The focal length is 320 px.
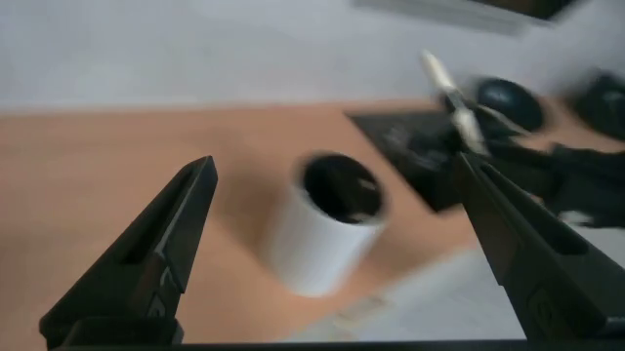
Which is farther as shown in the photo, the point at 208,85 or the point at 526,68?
the point at 526,68

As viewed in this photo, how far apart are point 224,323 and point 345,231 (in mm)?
225

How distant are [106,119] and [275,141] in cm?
37.6

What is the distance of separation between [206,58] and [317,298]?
61.0cm

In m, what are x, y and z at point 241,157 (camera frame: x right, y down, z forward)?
(-0.157, -0.050, 0.729)

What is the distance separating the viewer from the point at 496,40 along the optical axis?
52.79 inches

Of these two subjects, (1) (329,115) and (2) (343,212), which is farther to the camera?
(1) (329,115)

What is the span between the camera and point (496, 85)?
152.6 centimetres

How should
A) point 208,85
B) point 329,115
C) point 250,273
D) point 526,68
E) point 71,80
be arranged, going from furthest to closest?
point 526,68 → point 329,115 → point 208,85 → point 71,80 → point 250,273

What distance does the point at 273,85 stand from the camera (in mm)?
931

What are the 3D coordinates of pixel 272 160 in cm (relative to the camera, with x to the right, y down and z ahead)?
(-8.8, -4.4, 75.6)

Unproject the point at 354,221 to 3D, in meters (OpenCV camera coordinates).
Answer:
(0.060, 0.057, 0.424)

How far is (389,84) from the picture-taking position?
1.202m

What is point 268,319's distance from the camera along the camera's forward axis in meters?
0.490

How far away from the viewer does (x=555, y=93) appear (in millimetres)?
1573

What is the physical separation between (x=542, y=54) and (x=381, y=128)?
1.126 meters

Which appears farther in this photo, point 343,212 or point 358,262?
point 358,262

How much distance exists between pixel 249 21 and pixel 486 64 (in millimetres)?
1197

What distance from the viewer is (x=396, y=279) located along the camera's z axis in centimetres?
63.0

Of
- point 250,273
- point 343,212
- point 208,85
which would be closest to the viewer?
point 343,212

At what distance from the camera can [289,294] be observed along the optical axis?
0.530 m

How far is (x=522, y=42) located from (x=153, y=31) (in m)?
1.541

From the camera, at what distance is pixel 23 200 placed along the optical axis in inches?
19.43
